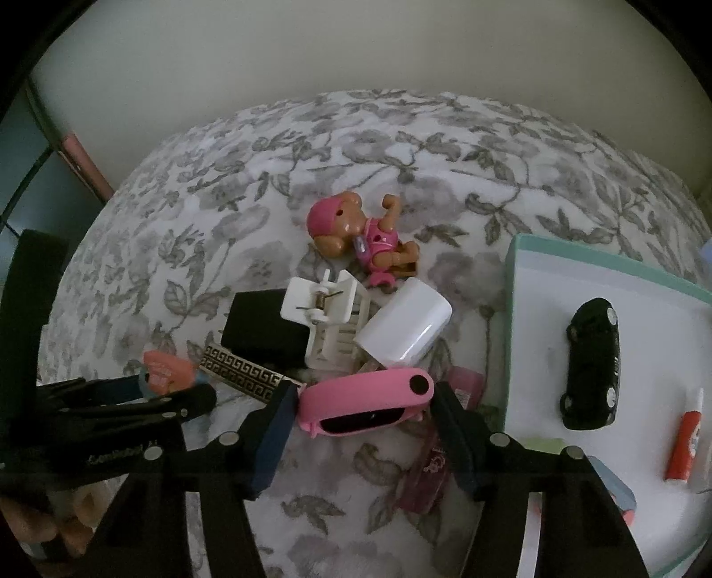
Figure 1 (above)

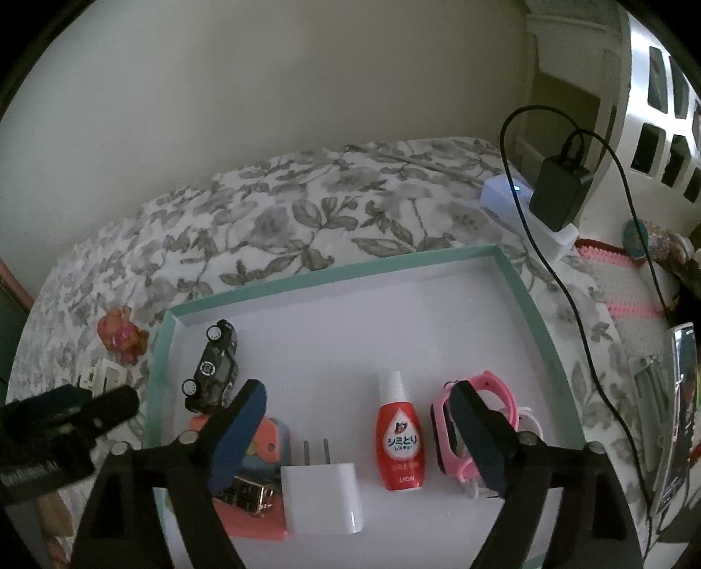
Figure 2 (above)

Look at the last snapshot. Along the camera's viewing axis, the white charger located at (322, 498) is 115 mm out.
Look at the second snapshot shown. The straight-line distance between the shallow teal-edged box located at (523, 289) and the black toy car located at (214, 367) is 226 mm.
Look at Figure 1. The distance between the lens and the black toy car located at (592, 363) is 104 mm.
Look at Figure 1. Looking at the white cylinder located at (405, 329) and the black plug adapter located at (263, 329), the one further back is the black plug adapter.
